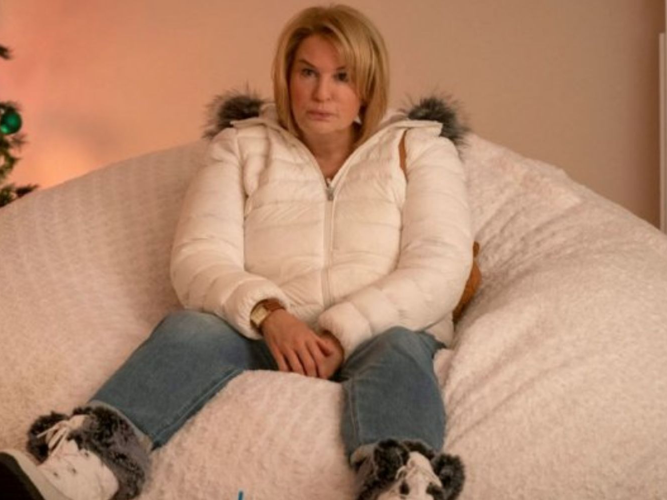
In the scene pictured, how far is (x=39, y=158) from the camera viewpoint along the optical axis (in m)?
4.35

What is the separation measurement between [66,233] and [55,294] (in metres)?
0.22

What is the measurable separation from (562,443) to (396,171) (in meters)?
0.64

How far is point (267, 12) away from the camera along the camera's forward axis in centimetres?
393

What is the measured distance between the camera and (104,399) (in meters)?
1.84

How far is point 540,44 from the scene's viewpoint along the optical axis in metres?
3.60

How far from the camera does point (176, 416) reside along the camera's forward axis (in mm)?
1881

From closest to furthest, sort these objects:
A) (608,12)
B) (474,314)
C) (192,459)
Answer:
(192,459) → (474,314) → (608,12)

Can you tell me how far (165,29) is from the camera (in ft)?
13.5

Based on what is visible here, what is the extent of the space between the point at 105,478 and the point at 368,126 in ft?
2.89

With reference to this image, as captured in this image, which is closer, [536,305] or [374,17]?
[536,305]

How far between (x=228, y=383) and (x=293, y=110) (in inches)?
23.9

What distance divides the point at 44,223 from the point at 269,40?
1.56m

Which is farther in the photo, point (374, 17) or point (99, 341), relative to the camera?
point (374, 17)

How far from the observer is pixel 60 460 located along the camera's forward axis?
1717 mm

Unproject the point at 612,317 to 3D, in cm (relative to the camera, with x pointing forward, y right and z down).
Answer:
(206, 44, 11)

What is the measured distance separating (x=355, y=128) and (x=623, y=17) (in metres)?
1.40

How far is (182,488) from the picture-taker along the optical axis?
6.01 feet

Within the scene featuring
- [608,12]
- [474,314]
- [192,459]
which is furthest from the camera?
[608,12]

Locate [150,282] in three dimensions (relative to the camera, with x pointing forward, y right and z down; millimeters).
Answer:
(2418, -342, 61)

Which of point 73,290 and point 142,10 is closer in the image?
point 73,290

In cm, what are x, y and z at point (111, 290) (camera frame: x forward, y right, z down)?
(239, -41, 7)

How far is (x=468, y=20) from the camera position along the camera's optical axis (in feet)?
12.1
